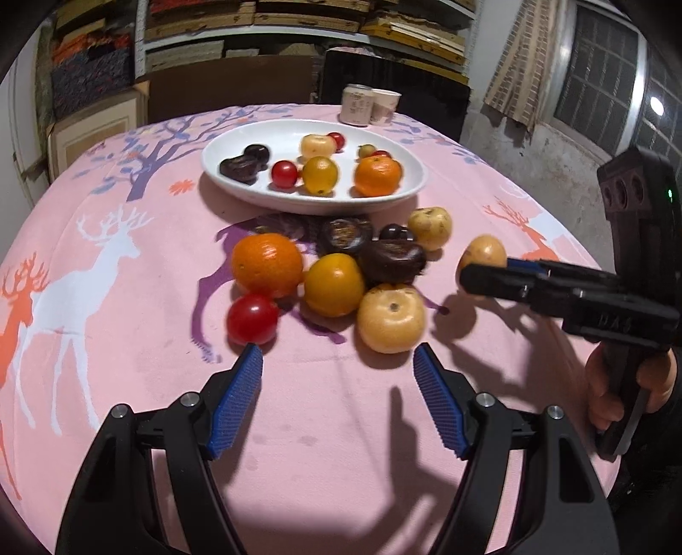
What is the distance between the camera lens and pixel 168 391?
112 millimetres

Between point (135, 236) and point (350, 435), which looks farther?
point (135, 236)

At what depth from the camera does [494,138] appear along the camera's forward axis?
1.272 m

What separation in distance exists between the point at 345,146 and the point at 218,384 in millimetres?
359

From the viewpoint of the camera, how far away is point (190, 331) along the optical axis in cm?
14.0

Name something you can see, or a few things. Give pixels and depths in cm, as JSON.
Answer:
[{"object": "table", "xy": [128, 342], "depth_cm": 12.3}]

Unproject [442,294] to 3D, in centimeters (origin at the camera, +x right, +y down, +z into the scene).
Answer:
(8.3, 1.0, 19.4)

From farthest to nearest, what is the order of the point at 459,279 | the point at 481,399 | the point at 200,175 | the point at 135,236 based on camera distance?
the point at 200,175
the point at 135,236
the point at 459,279
the point at 481,399

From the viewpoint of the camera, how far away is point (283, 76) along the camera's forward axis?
3.226 feet

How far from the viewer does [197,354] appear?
131mm

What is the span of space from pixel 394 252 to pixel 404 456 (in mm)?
112

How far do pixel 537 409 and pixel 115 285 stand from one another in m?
0.324

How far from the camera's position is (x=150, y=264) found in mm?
168

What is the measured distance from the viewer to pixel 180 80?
78.8cm

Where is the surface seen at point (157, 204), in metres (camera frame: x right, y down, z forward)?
(-0.185, -0.079, 0.217)

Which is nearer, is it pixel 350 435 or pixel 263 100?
pixel 350 435

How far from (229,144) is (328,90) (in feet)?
3.575

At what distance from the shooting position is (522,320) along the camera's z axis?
0.184 m
